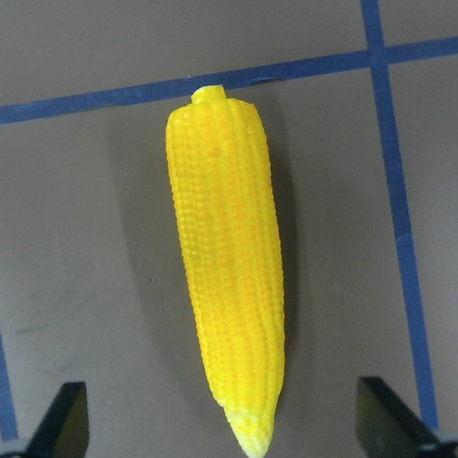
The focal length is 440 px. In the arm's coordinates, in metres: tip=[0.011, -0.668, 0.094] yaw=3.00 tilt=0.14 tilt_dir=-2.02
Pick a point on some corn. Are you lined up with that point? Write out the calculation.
Corn: pixel (218, 167)
Spot straight below the gripper: (207, 354)
Offset right in the picture: about 0.006 m
Offset up in the picture: about 0.088 m
Picture right, in the arm's axes = (cos(yaw), sin(yaw)) = (cos(3.00), sin(3.00)) = (-0.990, 0.141)
Picture up, in the arm's axes = (-sin(yaw), cos(yaw)) = (-0.141, -0.990)
Move = offset right * picture right + offset up * picture up = 0.006 * (-0.990, 0.141) + 0.088 * (-0.141, -0.990) = (-0.018, -0.086) m
New position = tip + move = (0.011, -0.668) + (-0.018, -0.086) = (-0.007, -0.754) m
Length of the move = sqrt((-0.018)^2 + (-0.086)^2) = 0.088 m
Lined up (within 0.02 m)? 0.088 >= 0.02, so no
